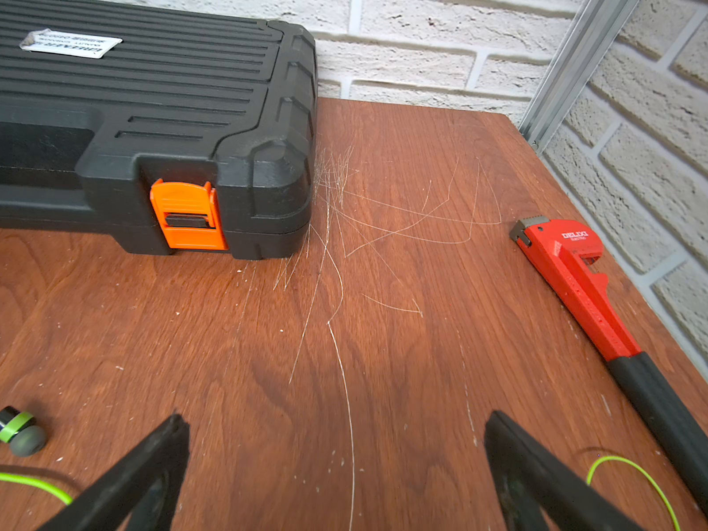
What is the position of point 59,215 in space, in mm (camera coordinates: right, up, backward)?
(-167, 26, -159)

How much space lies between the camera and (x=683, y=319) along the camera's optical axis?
265mm

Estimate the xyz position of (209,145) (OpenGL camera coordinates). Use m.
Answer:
(-0.080, 0.061, -0.159)

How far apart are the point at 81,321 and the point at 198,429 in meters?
0.14

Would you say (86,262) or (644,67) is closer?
(86,262)

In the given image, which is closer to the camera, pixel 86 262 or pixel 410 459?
pixel 410 459

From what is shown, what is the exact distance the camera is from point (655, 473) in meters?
0.17

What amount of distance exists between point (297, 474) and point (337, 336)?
0.235 feet

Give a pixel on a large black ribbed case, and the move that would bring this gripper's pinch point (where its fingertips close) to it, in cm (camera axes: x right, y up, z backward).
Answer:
[110, 115], offset (-13.8, 13.1, -6.9)

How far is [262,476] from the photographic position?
141 millimetres

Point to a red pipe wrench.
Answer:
[571, 275]

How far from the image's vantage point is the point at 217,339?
178 mm

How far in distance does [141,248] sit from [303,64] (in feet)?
0.65

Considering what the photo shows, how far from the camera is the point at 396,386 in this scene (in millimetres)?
177

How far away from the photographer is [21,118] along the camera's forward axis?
158 mm

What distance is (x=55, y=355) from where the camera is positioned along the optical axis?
0.16 metres

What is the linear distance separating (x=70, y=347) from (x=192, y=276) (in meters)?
0.07

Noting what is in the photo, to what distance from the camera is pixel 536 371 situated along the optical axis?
0.653 ft

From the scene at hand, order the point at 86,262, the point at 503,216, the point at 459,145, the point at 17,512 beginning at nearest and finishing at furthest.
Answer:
the point at 17,512 < the point at 86,262 < the point at 503,216 < the point at 459,145
